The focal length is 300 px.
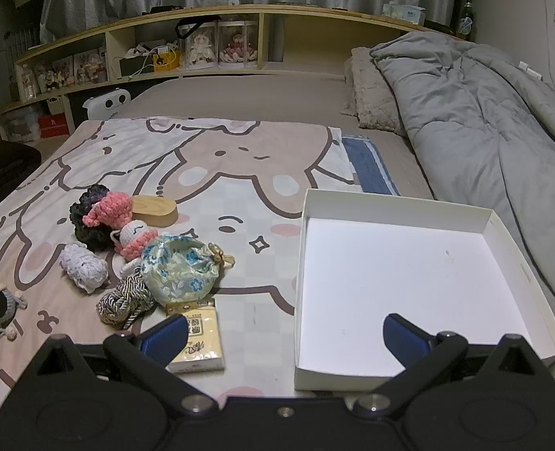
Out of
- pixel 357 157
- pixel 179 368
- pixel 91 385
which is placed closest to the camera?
pixel 91 385

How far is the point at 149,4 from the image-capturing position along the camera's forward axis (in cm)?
116.9

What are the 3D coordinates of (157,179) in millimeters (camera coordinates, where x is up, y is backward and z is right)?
(86, -522, -222)

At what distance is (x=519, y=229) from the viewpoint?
350 millimetres

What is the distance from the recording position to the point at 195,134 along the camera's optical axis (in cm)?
67.0

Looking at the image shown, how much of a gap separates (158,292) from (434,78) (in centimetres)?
83.1

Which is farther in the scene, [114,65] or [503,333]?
[114,65]

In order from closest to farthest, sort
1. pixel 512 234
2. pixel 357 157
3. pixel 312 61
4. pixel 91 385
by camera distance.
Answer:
pixel 91 385 < pixel 512 234 < pixel 357 157 < pixel 312 61

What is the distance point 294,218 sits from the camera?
0.459 meters

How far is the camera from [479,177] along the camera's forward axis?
0.455 metres

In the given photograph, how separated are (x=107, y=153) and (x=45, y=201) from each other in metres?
0.200

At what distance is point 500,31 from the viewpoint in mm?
848

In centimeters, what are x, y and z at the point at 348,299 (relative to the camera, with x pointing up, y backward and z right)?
(-8.5, -33.4, 8.1)

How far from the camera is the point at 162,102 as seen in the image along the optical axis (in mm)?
897

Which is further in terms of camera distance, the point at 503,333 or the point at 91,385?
the point at 503,333

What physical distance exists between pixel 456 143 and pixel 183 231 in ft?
1.822

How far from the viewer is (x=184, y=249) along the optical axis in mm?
351

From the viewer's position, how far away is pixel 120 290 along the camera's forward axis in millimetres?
293

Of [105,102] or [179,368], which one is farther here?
[105,102]

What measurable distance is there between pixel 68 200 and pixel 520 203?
0.775 metres

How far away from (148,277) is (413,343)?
0.282m

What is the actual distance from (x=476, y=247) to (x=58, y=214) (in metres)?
0.705

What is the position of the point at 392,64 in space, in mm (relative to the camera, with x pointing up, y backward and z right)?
(479, -751, 331)
